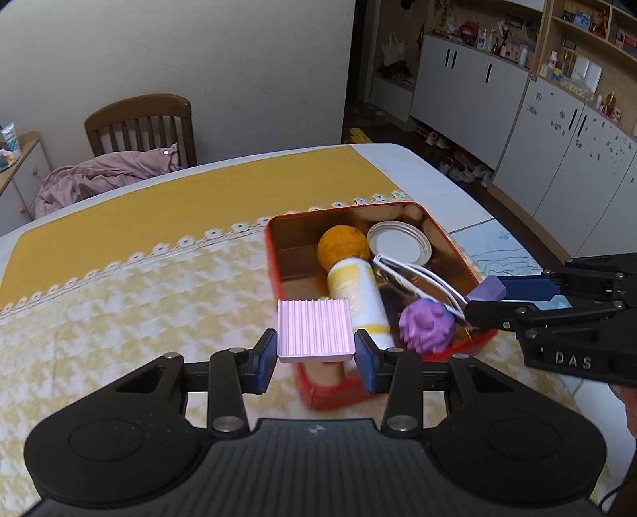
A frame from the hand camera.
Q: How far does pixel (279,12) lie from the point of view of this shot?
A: Approximately 31.5 inches
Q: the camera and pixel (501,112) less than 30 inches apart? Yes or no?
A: No
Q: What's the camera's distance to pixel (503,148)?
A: Approximately 65.1 inches
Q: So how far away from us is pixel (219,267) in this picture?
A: Approximately 13.1 inches
